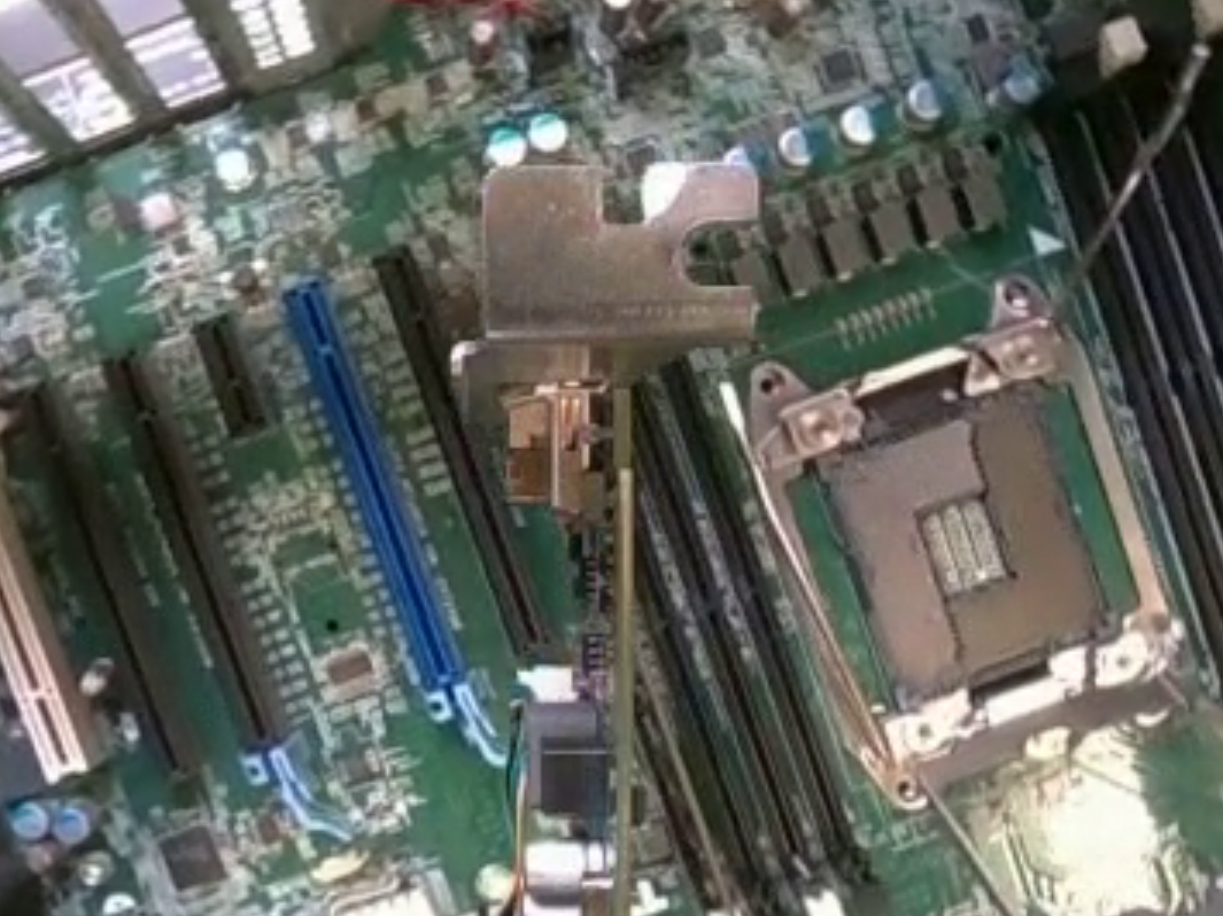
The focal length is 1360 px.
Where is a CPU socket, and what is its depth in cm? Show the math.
Pixel: (962, 528)
Edge pixels: (903, 364), (1035, 755)
Span in the image = sqrt((1035 - 903)^2 + (755 - 364)^2) = 413 px
Real span: about 8.9 cm
Distance from the camera = focal length * real span / span in the image = 1360 * 8.9 / 413 = 29.3 cm
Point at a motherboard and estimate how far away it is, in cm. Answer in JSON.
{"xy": [177, 828], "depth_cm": 30.0}
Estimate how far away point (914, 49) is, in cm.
28.7
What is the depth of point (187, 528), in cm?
28.8
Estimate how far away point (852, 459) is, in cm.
29.0
